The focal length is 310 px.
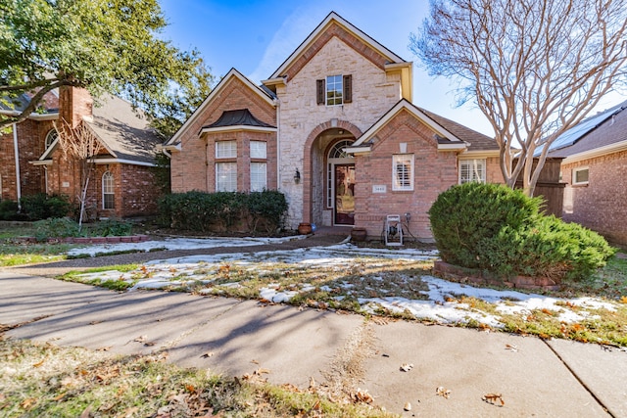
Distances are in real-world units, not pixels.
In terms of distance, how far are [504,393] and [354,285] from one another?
2742 mm

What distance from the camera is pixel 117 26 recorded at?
45.4 ft

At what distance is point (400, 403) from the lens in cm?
215

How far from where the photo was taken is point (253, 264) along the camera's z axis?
22.2 ft

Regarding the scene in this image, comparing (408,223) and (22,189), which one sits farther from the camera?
(22,189)

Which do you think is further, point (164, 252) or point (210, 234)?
point (210, 234)

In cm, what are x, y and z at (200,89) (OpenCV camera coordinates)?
(-728, -769, 1967)

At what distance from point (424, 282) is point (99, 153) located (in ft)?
56.1

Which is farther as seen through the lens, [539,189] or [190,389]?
[539,189]

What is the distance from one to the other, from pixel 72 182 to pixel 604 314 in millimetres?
19550

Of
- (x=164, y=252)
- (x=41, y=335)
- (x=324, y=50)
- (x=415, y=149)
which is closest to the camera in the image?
(x=41, y=335)

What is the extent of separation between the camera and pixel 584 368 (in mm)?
2594

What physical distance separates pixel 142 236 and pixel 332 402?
10.8 meters

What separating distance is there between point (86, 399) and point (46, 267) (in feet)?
19.2

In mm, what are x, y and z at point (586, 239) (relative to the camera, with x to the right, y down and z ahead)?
(4818, 536, 5402)

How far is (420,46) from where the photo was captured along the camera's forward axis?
1048 cm

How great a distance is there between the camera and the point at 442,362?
269cm

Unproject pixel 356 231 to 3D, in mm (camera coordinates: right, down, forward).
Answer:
(1561, 825, 11203)

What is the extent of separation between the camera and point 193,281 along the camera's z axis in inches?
202

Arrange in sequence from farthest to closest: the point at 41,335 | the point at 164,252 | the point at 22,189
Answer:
the point at 22,189
the point at 164,252
the point at 41,335

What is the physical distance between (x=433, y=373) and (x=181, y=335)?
96.7 inches

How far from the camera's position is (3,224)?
14.3 m

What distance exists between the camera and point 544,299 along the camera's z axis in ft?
14.4
